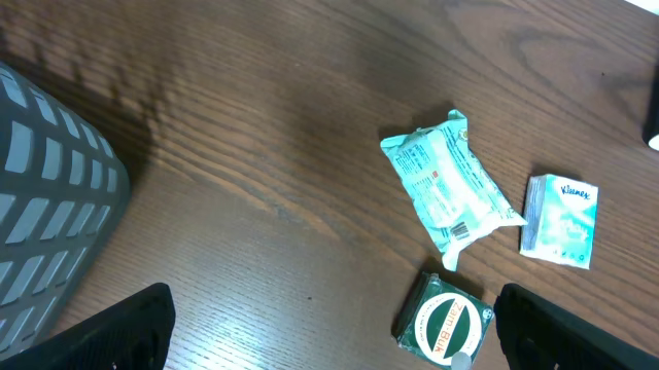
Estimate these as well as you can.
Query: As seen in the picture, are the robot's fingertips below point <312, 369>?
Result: No.
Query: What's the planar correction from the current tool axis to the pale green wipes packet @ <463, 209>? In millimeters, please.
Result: In the gripper frame, pointing the fingers straight at the pale green wipes packet @ <463, 209> calls for a shift of 107 millimeters right and 65 millimeters down.
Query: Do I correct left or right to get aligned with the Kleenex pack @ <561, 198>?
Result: The lateral correction needed for the Kleenex pack @ <561, 198> is to the right.
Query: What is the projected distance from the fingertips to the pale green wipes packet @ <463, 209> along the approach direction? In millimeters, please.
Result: Ignoring sideways offset, the pale green wipes packet @ <463, 209> is ahead of the fingertips along the gripper's pointing direction by 165 millimeters.
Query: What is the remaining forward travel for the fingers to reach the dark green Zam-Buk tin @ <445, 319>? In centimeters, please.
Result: Measured along the approach axis, the fingertips are short of the dark green Zam-Buk tin @ <445, 319> by 12.3 centimeters.
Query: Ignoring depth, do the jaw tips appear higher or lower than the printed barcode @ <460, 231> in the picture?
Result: The jaw tips are lower in the picture.
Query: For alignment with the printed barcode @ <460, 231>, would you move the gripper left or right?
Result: With the gripper as reference, the printed barcode @ <460, 231> sits to the right.
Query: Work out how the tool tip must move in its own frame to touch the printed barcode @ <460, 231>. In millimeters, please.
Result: The hand-frame displacement from the fingertips to the printed barcode @ <460, 231> is 105 millimeters right, 81 millimeters down and 157 millimeters forward.
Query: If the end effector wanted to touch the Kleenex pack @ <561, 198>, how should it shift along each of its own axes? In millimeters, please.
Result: Measured from the fingertips in the gripper's frame, the Kleenex pack @ <561, 198> lies 199 millimeters right, 64 millimeters down and 182 millimeters forward.
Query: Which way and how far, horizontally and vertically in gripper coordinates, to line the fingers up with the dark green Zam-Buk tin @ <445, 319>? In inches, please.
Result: Aligning the claw with the dark green Zam-Buk tin @ <445, 319> in gripper coordinates takes 3.6 inches right and 5.6 inches down.
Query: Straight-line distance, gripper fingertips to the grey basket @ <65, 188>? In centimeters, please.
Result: The grey basket @ <65, 188> sits 17.0 centimeters from the gripper's fingertips.
